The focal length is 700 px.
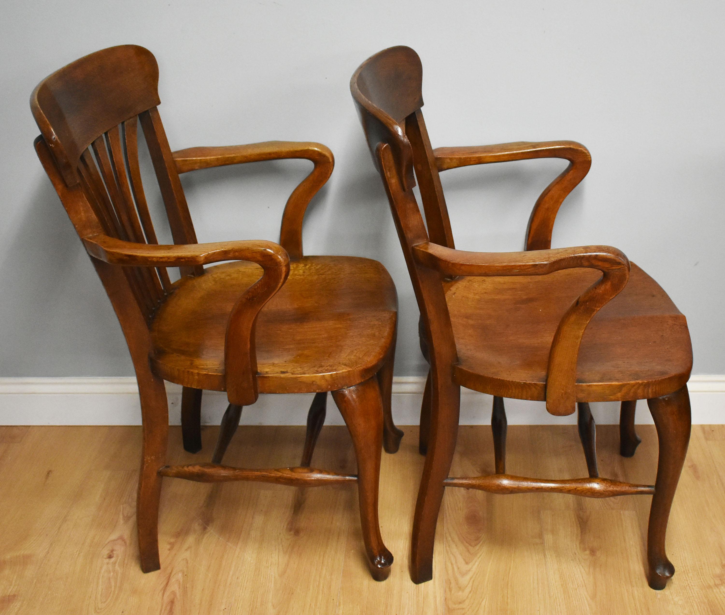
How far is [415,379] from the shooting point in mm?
1764

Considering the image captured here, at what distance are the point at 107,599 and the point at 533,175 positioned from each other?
123 centimetres

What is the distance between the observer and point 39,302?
175 cm

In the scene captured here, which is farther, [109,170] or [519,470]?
[519,470]

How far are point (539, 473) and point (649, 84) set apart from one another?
89 centimetres

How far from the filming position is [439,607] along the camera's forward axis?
52.0 inches

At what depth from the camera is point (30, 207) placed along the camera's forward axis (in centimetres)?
164

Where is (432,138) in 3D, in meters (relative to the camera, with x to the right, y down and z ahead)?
(0.15, -0.36, 1.51)

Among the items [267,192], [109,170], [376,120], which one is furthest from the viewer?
[267,192]

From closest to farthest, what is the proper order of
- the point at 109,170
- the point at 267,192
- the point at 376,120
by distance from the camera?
1. the point at 376,120
2. the point at 109,170
3. the point at 267,192

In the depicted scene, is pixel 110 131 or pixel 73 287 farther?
pixel 73 287

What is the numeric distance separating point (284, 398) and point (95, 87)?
35.5 inches

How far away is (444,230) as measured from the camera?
1377mm

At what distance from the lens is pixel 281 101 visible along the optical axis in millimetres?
1498

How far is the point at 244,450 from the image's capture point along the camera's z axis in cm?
175

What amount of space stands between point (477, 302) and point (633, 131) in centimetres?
53

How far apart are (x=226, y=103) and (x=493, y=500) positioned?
1.05 m

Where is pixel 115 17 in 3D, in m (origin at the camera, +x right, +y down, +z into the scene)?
(-0.51, -0.60, 1.44)

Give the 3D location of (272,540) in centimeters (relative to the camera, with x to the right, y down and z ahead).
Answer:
(-19, 49, 148)

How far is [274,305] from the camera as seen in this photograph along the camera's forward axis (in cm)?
135

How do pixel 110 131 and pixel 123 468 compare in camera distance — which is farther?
pixel 123 468

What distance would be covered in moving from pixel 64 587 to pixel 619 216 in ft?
4.59

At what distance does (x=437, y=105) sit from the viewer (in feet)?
4.85
